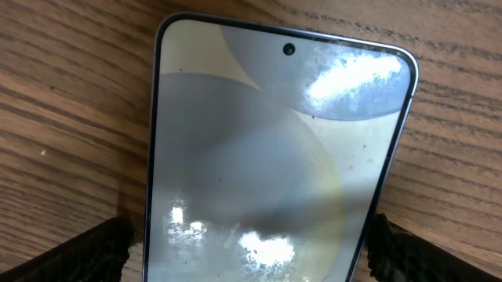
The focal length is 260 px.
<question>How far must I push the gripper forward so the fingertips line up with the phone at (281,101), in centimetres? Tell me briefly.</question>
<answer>Looks like 1.1 cm.</answer>
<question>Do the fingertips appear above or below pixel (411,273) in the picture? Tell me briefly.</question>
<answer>In the picture, the fingertips are above pixel (411,273).</answer>
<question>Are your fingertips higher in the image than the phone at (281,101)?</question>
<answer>No.</answer>
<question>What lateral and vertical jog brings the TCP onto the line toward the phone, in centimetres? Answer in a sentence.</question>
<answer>Adjust 1.1 cm right and 4.7 cm up.</answer>
